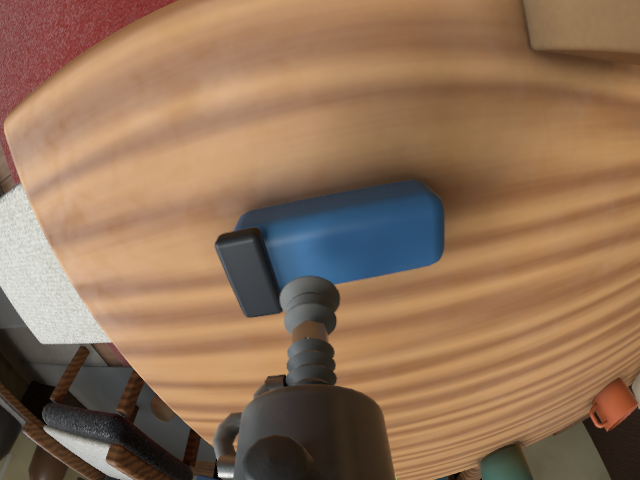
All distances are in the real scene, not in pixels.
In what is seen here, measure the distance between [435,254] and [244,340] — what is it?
0.611 ft

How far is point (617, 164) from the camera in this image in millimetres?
185

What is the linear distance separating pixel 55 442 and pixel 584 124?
7.252ft

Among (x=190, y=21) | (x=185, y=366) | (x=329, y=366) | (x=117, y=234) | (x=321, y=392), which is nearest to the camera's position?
(x=321, y=392)

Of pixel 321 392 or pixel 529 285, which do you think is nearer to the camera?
pixel 321 392

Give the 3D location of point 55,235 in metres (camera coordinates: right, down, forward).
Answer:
(-0.244, -0.004, 0.202)

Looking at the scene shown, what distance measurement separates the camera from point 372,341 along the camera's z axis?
0.268 meters

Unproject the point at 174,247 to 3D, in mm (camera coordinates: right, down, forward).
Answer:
(-112, 6, 212)

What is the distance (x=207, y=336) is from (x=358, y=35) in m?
0.271

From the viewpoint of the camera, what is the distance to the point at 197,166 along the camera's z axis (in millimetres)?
184

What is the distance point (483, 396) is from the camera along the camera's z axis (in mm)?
345

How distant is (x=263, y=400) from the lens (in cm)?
6.4

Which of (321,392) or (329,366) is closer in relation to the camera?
(321,392)

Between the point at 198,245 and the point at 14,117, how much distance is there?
215 millimetres

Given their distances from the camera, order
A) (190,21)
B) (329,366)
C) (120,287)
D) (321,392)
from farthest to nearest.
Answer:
(120,287) > (190,21) > (329,366) > (321,392)

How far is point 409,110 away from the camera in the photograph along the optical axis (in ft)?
0.563

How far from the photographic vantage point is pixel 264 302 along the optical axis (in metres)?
0.170

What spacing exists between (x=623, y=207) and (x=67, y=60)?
148.8cm

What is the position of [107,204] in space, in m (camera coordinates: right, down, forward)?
(-0.165, -0.028, 0.192)

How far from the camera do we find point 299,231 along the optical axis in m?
0.162

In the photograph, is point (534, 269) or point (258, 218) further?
point (534, 269)

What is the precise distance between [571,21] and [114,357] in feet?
6.964

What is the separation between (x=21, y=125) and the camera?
151 mm
